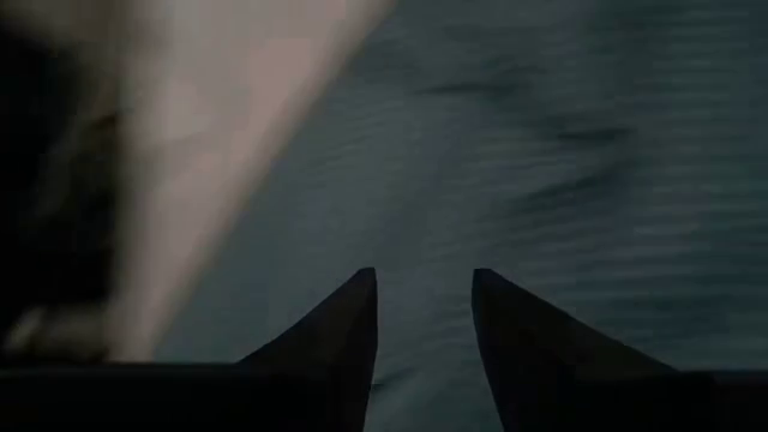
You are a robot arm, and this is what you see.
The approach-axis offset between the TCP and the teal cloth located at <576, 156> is 7.3 cm.
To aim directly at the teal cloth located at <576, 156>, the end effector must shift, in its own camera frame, up.
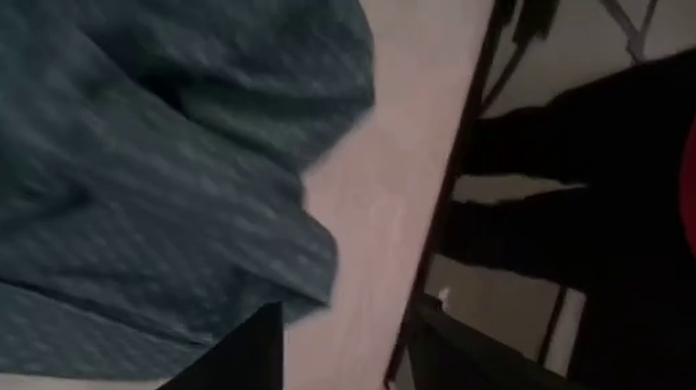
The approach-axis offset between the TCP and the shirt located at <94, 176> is 8.5 cm.
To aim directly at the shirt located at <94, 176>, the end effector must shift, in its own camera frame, up.
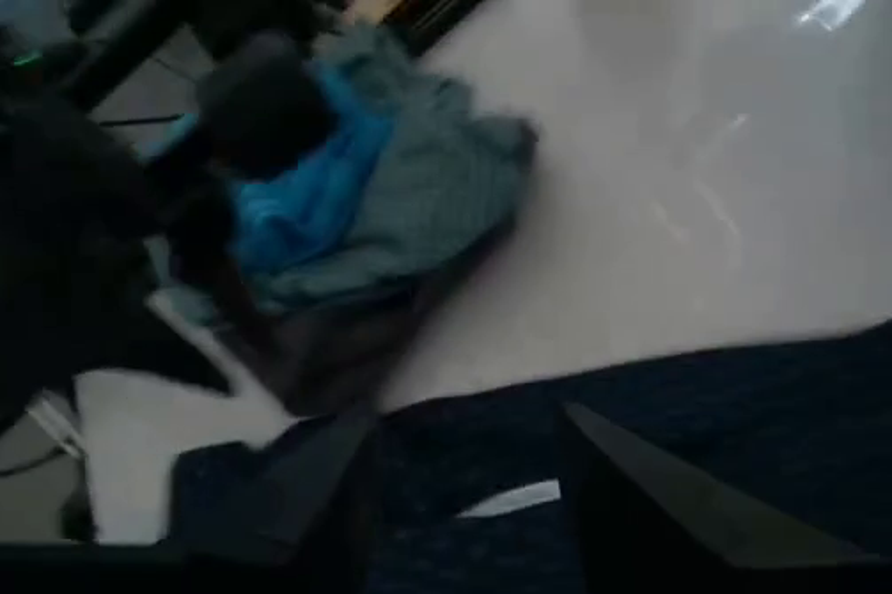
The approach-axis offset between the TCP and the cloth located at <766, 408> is 14.9 cm.
